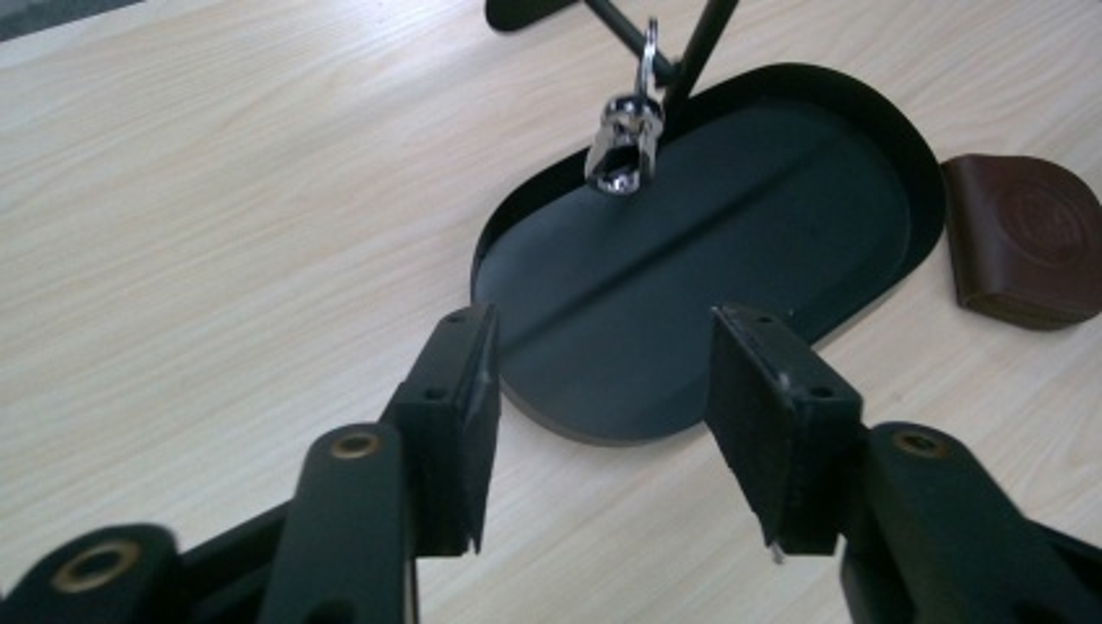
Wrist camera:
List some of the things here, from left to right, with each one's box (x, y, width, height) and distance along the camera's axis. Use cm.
- black oval tray: [470, 65, 476, 380]; 34.8 cm
- brown leather case: [943, 156, 159, 174]; 32.5 cm

